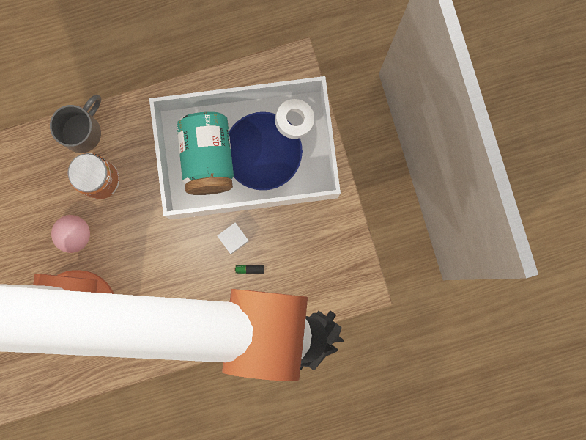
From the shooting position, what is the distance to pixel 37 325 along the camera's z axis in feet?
4.930

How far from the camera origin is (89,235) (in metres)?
2.141

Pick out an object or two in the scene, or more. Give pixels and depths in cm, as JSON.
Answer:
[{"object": "jar", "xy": [93, 176], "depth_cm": 203.7}, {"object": "block", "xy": [233, 238], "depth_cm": 213.4}]

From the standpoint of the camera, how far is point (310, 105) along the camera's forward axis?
2183 millimetres

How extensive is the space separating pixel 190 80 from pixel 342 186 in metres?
0.332

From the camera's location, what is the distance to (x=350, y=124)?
295.9cm

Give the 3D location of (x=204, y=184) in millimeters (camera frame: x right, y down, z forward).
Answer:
(-148, -59, 2046)

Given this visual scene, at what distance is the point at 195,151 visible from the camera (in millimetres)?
2054

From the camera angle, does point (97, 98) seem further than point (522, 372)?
No

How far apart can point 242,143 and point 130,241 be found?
26.6 cm

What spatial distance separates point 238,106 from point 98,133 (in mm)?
252

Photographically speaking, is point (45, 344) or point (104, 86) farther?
point (104, 86)

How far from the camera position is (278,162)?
85.54 inches

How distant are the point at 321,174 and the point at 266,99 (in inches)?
6.53

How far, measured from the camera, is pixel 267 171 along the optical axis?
217.1 centimetres

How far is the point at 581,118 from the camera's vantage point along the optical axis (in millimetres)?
2961

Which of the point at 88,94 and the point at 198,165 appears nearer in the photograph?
the point at 198,165

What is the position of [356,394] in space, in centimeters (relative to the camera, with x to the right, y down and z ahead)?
(15.2, 41.6, 292.5)
